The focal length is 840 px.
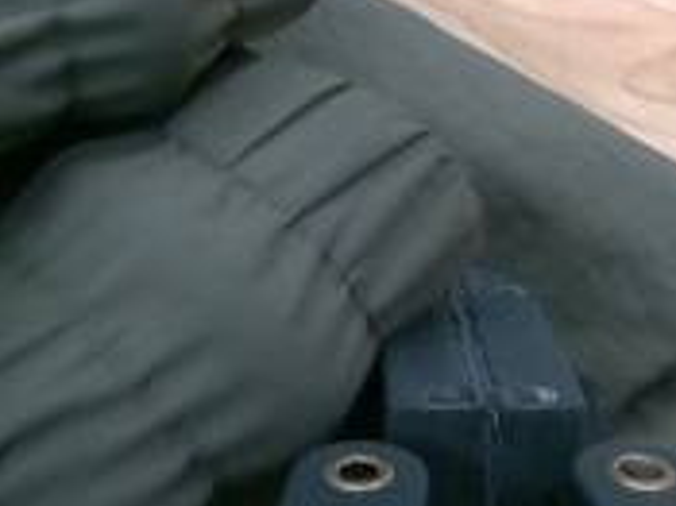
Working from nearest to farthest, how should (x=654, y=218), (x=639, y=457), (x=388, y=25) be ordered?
(x=639, y=457), (x=654, y=218), (x=388, y=25)

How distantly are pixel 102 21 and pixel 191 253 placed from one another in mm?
24

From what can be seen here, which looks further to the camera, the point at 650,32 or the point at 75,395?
the point at 650,32

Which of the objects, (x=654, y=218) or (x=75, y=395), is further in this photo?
(x=654, y=218)

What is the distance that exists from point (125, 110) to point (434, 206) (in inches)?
1.31

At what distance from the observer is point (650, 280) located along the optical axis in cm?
9.6

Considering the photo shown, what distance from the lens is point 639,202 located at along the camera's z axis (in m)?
0.102

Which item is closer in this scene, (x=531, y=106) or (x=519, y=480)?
(x=519, y=480)

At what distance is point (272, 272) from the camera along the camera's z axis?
8.0 cm

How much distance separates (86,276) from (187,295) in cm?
1.0

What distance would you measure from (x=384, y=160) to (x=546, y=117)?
1.45 inches

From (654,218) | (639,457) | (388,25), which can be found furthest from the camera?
(388,25)

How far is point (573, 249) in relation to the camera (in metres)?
0.103

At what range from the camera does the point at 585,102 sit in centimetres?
13.9

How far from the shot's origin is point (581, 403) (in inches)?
2.93

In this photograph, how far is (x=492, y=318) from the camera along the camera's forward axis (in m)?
0.092

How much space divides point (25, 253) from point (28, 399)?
0.015 metres

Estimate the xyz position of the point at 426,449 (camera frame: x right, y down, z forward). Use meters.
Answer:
(0.008, 0.018, 0.077)

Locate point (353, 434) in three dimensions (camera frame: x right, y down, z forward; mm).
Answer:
(2, 18, 84)

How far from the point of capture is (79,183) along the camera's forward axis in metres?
0.085

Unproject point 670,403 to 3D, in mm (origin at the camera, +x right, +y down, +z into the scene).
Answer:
(37, 17, 91)

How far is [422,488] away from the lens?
6.7 centimetres
